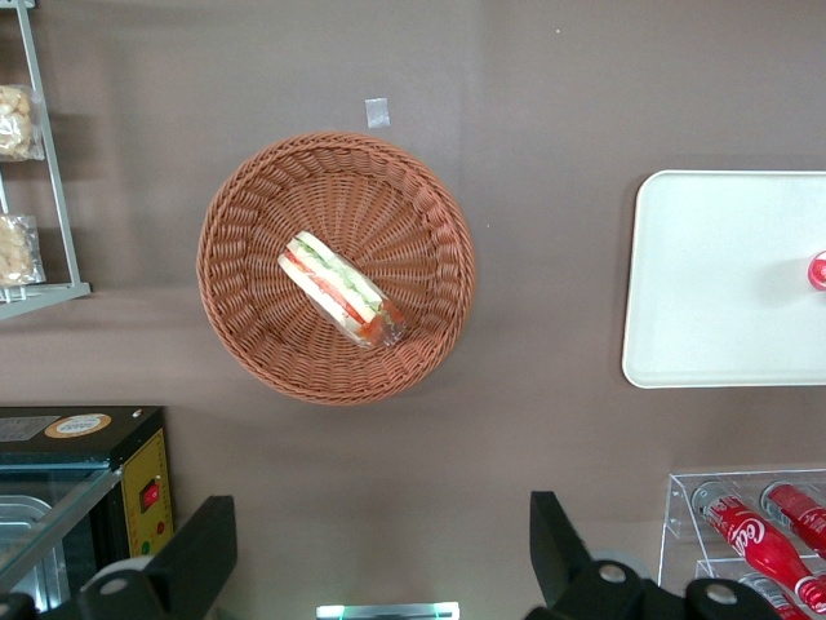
Along the approach direction, how far is the basket at (349, 187) past the fingertips, in centimetres? Roughly is fine. Leave out the unit. 42
on the wrist cam picture how far up or down is the basket at (349, 187) from where the fingers aim
Report lengths in centimetres. Roughly is fine. Leave out the unit. Positive means up. +13
Tell me whether the basket at (349, 187) is left or right of the end effector. left
